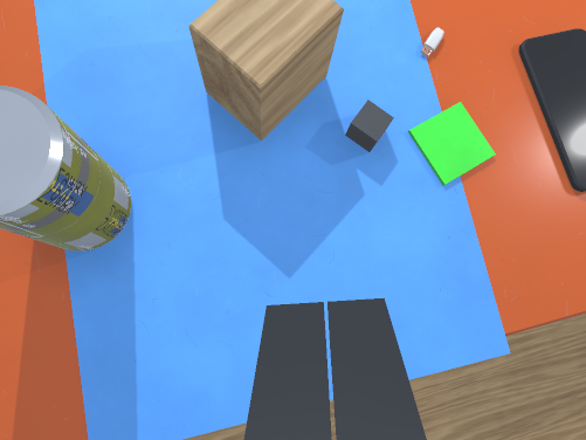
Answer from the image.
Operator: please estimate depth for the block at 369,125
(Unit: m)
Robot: About 0.338 m.
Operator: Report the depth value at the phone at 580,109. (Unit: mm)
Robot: About 372 mm.
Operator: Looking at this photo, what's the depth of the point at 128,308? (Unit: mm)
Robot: About 325 mm.
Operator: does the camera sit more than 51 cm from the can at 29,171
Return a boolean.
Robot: False
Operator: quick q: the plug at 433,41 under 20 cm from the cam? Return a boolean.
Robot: False
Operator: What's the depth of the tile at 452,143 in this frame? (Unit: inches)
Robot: About 14.2 in.
